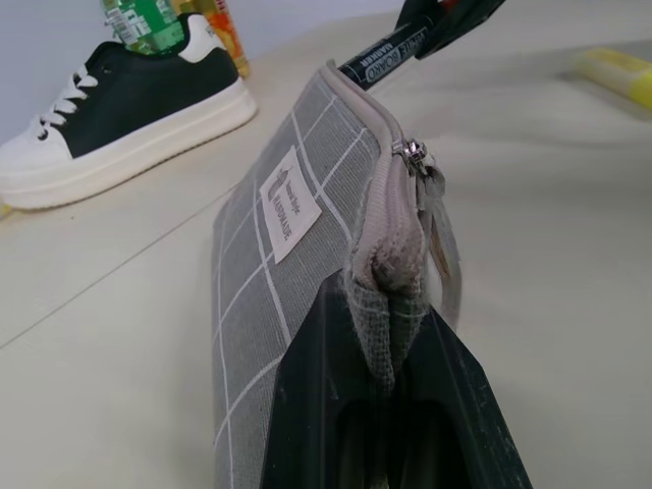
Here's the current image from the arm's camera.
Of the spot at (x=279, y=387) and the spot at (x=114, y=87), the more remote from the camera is the spot at (x=114, y=87).
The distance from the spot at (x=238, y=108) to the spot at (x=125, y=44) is 117 mm.
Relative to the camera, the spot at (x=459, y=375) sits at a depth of 60 mm.
